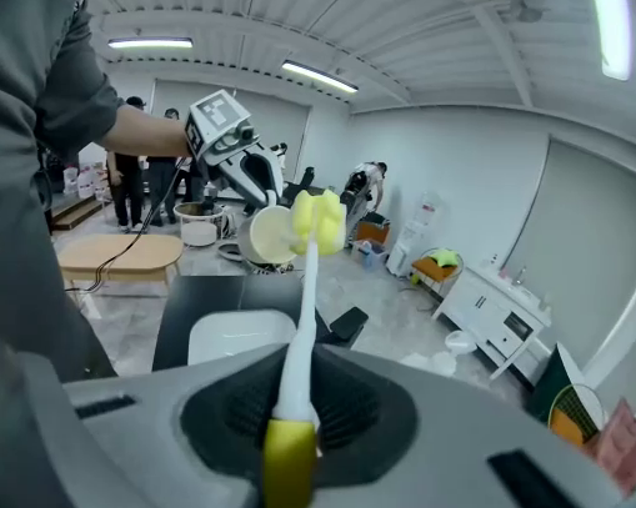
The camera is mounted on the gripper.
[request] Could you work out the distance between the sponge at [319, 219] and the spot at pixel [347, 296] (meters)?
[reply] 1.98
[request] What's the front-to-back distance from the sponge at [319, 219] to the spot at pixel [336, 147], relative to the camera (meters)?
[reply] 4.20
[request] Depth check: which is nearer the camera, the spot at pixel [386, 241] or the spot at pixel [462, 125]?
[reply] spot at pixel [462, 125]
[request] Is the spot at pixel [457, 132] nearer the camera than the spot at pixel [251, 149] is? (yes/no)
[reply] No
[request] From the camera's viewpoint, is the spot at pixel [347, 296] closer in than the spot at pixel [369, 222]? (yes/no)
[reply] Yes
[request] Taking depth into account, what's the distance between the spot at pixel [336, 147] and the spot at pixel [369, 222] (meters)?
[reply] 2.49
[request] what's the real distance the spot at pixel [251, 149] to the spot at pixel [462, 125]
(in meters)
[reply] 3.16
